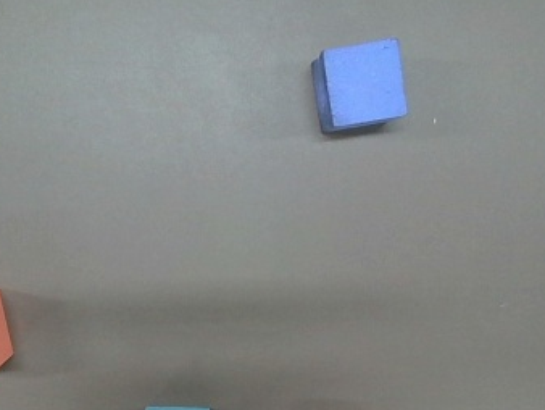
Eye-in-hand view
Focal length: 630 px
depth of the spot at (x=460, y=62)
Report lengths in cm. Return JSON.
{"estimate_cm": 55.9}
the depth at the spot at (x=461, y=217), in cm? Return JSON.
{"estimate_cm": 56.7}
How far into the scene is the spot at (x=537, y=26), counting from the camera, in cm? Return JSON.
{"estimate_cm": 56.3}
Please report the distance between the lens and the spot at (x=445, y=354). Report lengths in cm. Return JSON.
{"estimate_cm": 57.3}
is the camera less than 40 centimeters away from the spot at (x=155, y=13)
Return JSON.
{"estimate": false}
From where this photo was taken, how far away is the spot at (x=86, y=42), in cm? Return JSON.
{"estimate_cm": 53.2}
